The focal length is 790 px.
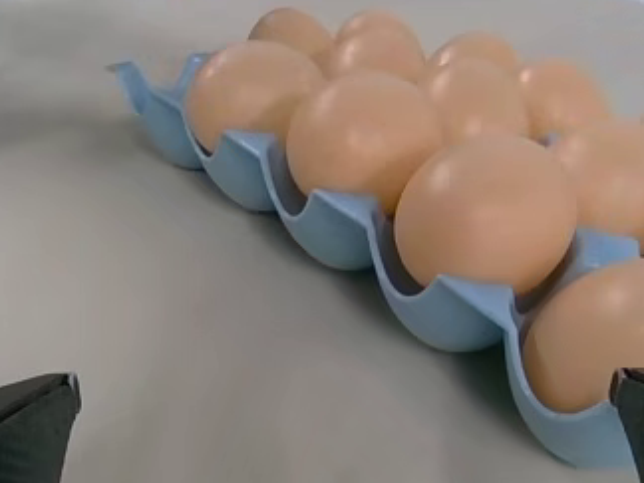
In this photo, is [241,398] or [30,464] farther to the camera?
[241,398]

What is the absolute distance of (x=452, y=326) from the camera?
191 mm

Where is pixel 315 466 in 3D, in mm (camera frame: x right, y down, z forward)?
(-1, 49, 167)

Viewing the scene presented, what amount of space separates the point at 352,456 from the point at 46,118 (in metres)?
0.22

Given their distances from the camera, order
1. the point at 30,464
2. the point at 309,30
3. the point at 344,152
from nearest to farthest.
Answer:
the point at 30,464, the point at 344,152, the point at 309,30

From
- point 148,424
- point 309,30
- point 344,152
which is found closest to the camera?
point 148,424

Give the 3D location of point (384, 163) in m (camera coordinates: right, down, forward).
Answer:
(0.016, -0.020, 0.211)

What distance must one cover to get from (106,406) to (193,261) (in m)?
0.07

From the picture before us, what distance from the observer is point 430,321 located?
7.62 inches

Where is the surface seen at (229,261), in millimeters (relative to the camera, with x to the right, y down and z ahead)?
(-29, 6, 245)

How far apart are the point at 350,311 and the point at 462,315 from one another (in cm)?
5.0

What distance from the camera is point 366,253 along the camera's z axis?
21.5 centimetres

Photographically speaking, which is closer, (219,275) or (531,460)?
(531,460)

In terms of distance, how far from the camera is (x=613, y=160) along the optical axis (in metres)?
0.22

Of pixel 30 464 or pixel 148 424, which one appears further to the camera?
pixel 148 424

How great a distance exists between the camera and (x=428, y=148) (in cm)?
22.0

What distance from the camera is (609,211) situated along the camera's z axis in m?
0.21

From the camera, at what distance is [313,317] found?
0.22 metres

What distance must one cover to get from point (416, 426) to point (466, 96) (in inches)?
4.45

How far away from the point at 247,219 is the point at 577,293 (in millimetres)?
129

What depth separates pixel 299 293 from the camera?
23.4 cm

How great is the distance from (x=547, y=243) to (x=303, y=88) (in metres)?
0.10

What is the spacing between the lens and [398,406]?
19.0cm
